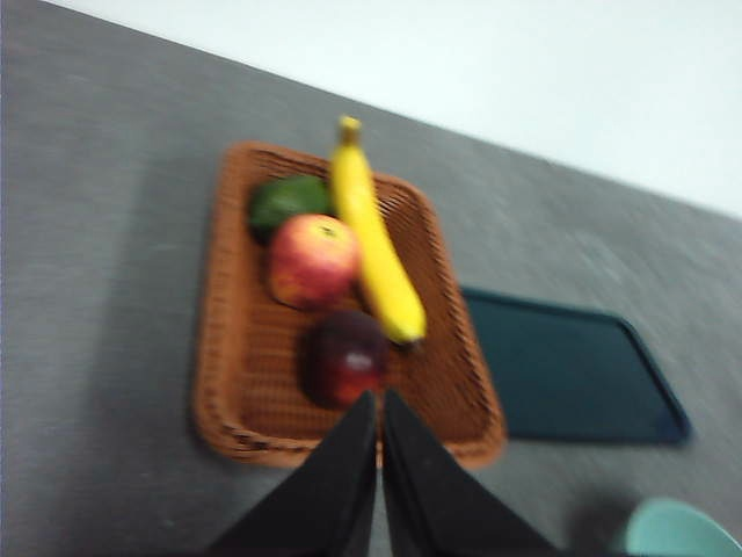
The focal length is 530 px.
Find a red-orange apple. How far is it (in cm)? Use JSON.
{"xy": [310, 258], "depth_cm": 37.1}
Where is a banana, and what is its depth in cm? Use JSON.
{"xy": [373, 237], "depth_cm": 44.0}
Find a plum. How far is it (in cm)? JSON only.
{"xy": [344, 356], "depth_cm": 33.2}
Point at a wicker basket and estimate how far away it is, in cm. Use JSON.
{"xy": [232, 429], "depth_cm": 27.1}
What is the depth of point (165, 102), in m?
0.554
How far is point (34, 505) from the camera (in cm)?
26.9
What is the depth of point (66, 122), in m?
0.472
